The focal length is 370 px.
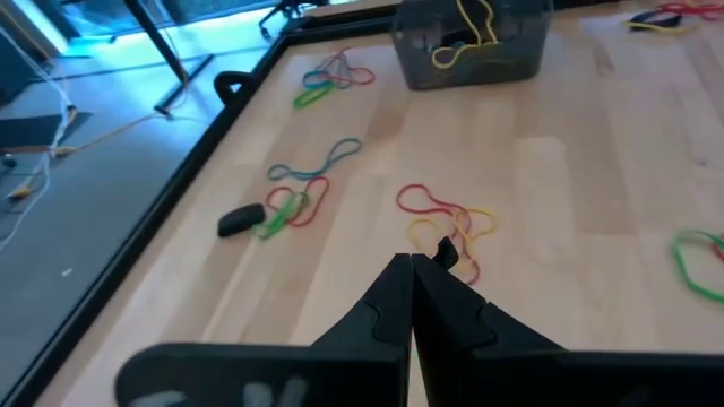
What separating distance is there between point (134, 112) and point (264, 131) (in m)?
2.916

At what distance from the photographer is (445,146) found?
0.436 meters

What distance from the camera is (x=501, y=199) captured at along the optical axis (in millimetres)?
364

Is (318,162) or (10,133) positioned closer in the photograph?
(318,162)

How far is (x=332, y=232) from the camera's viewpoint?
392mm

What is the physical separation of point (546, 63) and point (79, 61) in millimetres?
5000

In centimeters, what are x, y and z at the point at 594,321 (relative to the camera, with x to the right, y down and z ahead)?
(17.1, 8.6, 27.1)

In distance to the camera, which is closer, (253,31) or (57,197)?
(57,197)

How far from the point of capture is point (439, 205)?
14.95 inches

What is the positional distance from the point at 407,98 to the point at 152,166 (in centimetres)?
224.9

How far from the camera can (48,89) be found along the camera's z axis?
145.41 inches

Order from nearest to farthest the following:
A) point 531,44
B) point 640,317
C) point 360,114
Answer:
1. point 640,317
2. point 531,44
3. point 360,114

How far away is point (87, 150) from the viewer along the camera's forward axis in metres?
2.652

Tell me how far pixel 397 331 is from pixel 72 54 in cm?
555.3

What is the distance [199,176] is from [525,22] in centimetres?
52.4

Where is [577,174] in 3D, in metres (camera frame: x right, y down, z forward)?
(0.210, -0.032, 0.361)

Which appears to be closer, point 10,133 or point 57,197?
point 57,197

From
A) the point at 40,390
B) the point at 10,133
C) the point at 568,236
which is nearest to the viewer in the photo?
the point at 568,236

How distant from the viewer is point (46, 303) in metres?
1.710

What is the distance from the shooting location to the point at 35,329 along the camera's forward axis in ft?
5.312

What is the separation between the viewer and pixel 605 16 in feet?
1.729

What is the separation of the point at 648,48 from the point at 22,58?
5.091 meters

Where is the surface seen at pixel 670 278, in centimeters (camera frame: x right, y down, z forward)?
(23.3, 5.5, 27.7)
